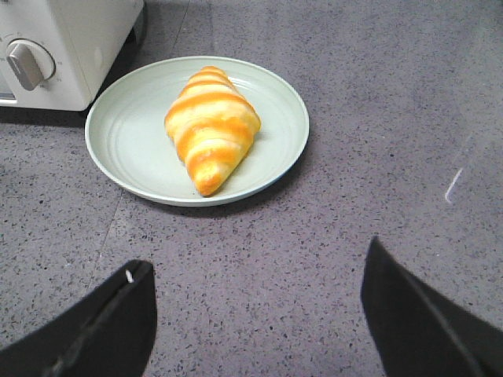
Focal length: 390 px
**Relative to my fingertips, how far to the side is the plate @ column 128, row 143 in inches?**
left by 4.5 in

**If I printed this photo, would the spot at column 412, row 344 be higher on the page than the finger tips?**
no

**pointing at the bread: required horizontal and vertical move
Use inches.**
left by 1.4 in / up by 0.1 in

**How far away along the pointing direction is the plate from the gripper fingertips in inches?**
9.6 in

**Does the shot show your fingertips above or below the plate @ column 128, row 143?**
below

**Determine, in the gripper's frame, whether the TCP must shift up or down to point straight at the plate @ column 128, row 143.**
down

